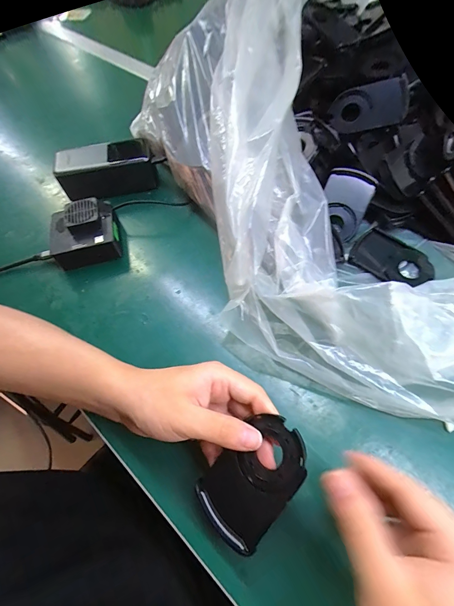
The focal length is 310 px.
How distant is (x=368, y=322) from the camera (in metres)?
0.274

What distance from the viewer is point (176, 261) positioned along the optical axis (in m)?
0.397

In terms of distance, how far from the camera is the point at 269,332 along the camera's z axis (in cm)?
31.0

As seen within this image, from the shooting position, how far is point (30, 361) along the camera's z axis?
26.0 cm

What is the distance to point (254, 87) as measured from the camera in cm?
35.3

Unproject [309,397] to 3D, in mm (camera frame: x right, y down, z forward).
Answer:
(80, 91, 296)

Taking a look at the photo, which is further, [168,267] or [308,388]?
[168,267]

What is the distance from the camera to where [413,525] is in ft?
0.566

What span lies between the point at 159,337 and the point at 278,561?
0.224 meters

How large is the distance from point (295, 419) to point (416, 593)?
140mm

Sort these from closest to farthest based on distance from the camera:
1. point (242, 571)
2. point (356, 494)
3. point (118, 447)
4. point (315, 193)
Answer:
point (356, 494)
point (242, 571)
point (118, 447)
point (315, 193)

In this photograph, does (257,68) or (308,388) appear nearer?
(308,388)

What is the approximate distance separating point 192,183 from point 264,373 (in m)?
0.261

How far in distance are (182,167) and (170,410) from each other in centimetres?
30.9

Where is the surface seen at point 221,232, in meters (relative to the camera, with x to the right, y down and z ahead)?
(-0.006, -0.082, 0.358)

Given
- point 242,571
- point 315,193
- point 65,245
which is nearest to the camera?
point 242,571

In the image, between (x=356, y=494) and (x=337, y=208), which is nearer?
(x=356, y=494)

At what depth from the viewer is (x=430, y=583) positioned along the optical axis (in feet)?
0.519

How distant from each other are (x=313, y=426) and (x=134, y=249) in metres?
0.300

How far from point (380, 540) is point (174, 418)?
141 mm

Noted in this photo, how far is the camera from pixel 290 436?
220 mm

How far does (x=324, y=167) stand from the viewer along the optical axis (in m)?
0.402

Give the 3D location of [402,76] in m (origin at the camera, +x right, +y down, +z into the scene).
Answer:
(0.218, -0.279, 0.379)
